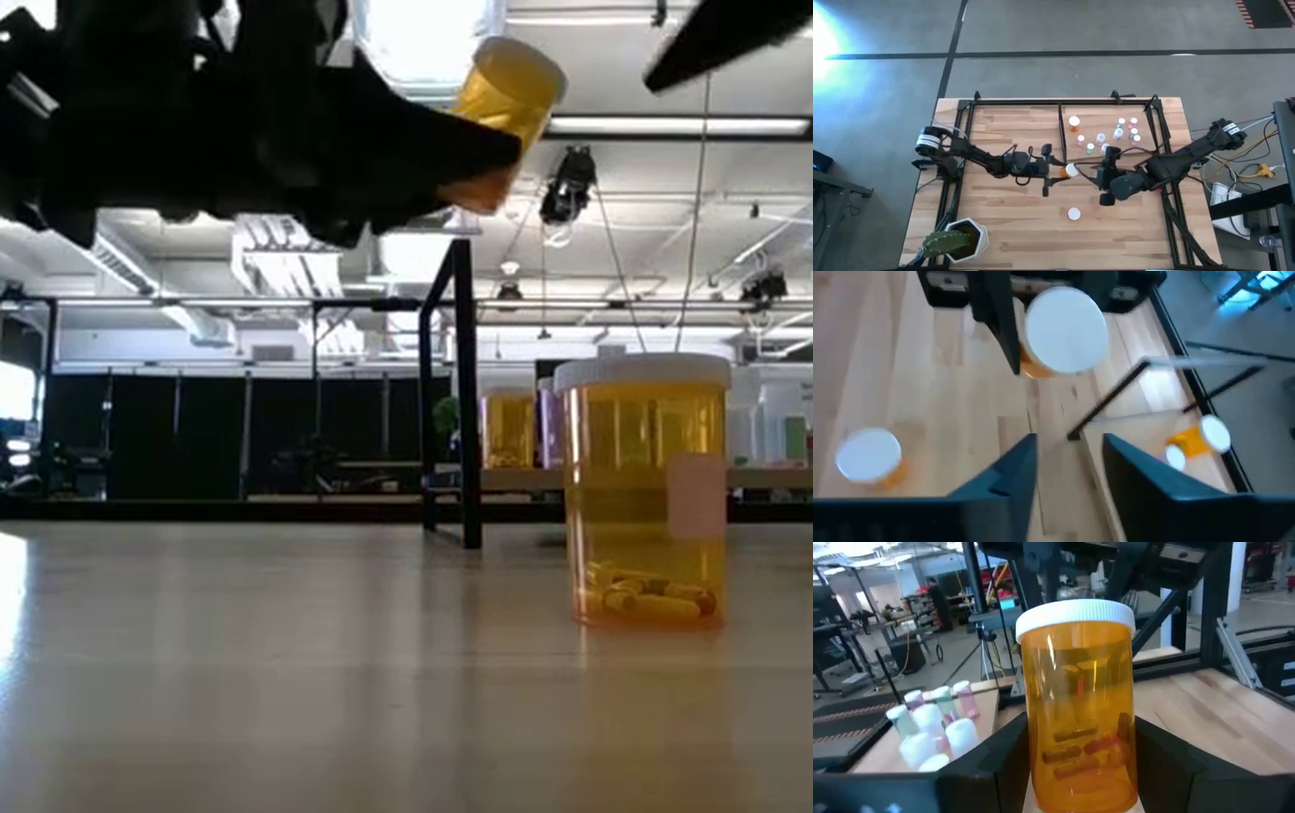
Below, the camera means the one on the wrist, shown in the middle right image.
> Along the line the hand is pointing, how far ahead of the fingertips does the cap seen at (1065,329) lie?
3.7 cm
